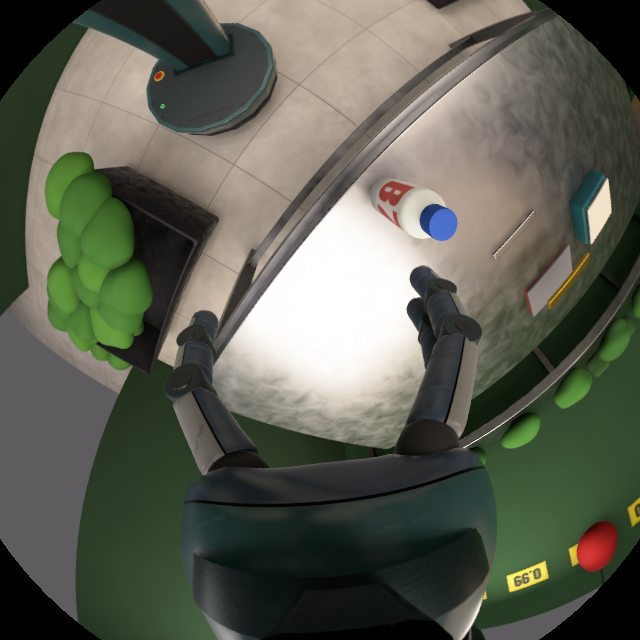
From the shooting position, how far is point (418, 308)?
0.114 m

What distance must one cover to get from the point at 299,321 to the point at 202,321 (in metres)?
0.316

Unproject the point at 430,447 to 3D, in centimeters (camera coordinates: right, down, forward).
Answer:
(2.4, 2.7, 4.1)

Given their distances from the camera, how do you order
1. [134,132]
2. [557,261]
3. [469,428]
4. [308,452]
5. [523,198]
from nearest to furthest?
[523,198]
[557,261]
[134,132]
[469,428]
[308,452]

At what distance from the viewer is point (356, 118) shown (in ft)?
2.595

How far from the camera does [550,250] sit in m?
0.353

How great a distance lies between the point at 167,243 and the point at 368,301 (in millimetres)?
1203

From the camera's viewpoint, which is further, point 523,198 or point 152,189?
point 152,189

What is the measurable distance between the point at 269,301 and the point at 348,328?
0.157 m

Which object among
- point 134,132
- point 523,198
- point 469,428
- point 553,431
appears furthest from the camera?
point 469,428

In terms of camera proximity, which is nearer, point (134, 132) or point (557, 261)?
point (557, 261)

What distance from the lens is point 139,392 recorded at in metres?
1.319

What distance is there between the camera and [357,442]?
0.818 metres

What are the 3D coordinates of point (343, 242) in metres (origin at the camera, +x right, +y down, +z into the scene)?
(0.035, -0.116, 0.335)

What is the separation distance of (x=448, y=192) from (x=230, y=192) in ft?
3.358

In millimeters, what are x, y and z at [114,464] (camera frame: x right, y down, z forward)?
(-1292, 908, 854)

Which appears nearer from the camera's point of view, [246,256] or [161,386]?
[246,256]

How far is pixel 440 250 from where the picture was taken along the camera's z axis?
1.155ft

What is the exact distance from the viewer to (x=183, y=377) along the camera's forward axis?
0.074 metres

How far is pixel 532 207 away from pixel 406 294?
0.345 metres

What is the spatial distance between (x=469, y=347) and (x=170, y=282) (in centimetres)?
150.9

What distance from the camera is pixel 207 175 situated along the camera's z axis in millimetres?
892

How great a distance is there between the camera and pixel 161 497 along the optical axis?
93.4 centimetres
